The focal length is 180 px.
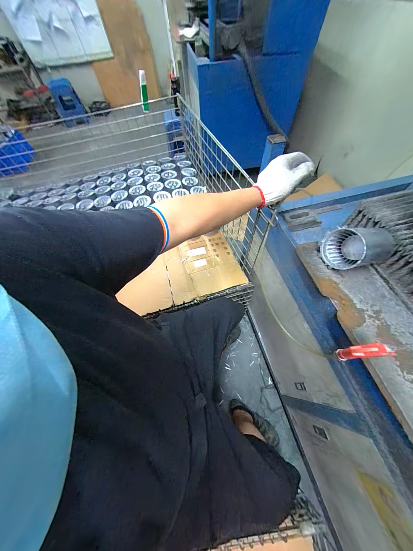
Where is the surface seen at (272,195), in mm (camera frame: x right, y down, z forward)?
(159, -194, 430)

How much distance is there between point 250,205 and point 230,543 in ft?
2.789

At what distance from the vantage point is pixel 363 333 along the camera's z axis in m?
0.352

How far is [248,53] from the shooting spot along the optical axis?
1188 millimetres

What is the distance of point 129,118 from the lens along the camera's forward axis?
3.029 ft

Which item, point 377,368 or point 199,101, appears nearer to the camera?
point 377,368

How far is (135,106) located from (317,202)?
3.237 feet

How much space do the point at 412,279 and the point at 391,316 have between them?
95mm

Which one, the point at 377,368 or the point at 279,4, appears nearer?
the point at 377,368

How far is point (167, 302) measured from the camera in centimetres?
73.5

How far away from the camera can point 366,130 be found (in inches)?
52.66

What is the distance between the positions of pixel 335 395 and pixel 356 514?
39.3cm

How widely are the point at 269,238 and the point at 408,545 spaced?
0.759 m

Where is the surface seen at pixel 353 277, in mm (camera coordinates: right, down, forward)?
(356, 5, 427)

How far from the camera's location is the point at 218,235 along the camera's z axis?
93.0 cm

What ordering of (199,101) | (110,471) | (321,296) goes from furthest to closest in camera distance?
1. (199,101)
2. (321,296)
3. (110,471)

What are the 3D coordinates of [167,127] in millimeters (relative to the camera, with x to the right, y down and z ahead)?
(-228, -856, 1024)

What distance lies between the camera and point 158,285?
2.534ft

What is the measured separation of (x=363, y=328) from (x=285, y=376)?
544 millimetres

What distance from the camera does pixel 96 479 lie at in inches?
7.26

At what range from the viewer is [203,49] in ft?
5.055

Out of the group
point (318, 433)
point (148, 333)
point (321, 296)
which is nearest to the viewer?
point (148, 333)

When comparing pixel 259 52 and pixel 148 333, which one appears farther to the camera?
pixel 259 52
